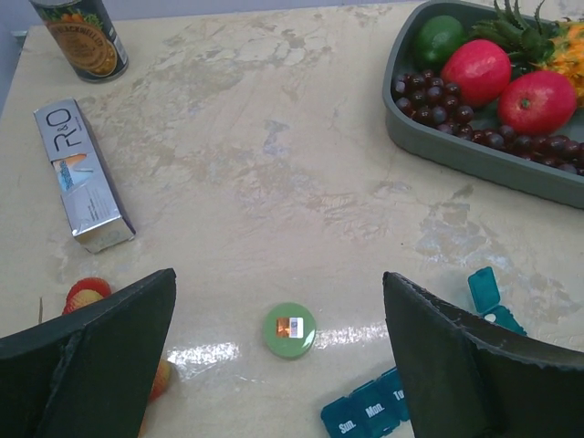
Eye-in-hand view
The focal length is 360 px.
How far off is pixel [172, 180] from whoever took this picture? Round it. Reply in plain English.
The range from the camera to pixel [172, 180] is 42 centimeters.
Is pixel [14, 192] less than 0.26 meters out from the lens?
no
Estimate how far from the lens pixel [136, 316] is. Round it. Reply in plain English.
The range from the camera to pixel [136, 316] is 11 centimeters.
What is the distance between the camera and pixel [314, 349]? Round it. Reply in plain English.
The z-distance from the camera to pixel [314, 349] is 33 centimeters.
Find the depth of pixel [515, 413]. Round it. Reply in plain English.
The range from the camera to pixel [515, 413] is 6 centimeters.
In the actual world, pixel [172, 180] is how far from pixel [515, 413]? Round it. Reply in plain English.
The distance of pixel [172, 180] from pixel [515, 413] is about 41 centimeters.
